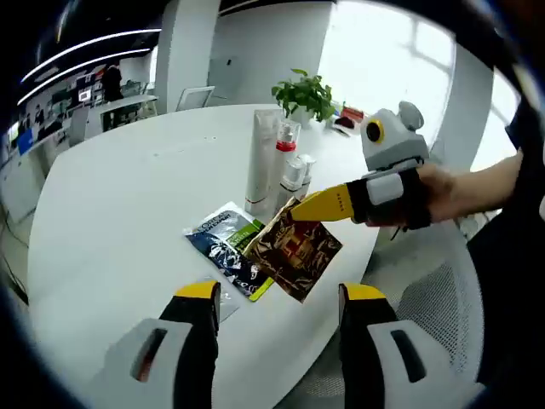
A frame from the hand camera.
What is the true 3D distance from the round white table seen at (129,195) to the red collar seen at (287,146)?

Estimated: 13.8 inches.

What's the camera's distance to the red collar seen at (287,146)?

11.6 inches, roughly.

Determine whether the surface at (279,62) or the tall white tube seen at (263,153) is closer to the camera.

Looks like the tall white tube seen at (263,153).

What's the range from the camera to the round white table seen at (129,195)?

It's about 11.6 inches away.

For this image, determine the depth of the potted plant seen at (305,94).

It's 33.1 inches away.

how far away is the brown sachet seen at (293,248) from the camera in this shot

Maybe 5.6 inches.

